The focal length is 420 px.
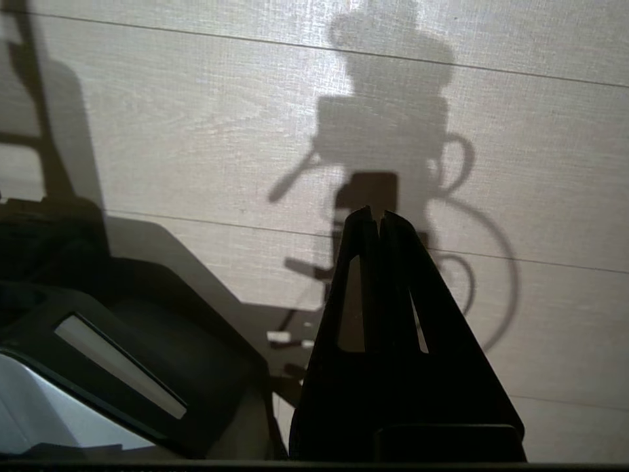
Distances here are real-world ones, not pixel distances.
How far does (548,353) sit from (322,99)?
0.399 meters

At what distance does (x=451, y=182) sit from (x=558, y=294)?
0.184 meters

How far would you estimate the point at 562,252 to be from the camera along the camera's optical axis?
1.419 feet

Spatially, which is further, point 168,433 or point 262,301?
point 262,301

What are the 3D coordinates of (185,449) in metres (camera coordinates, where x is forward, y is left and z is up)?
(0.351, 0.105, -0.175)

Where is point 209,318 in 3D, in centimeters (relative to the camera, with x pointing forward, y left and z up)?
(53.8, 13.0, -10.4)

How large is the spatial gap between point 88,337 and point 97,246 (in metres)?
0.193

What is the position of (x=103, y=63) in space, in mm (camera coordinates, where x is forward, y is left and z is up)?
(414, 199, 163)

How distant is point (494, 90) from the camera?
37.7cm

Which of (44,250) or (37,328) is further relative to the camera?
(44,250)

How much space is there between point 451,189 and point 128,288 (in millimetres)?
387

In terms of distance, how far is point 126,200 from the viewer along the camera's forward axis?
47.4 centimetres

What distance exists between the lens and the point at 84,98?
0.432 meters

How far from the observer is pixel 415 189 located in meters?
0.426

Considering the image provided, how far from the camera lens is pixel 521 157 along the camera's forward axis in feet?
1.306

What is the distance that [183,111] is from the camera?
1.392 ft

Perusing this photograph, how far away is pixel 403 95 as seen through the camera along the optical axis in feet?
1.278

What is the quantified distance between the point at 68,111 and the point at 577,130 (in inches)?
19.57

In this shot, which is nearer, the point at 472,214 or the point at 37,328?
the point at 37,328

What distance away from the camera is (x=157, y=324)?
1.599ft

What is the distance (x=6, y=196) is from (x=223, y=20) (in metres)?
0.318
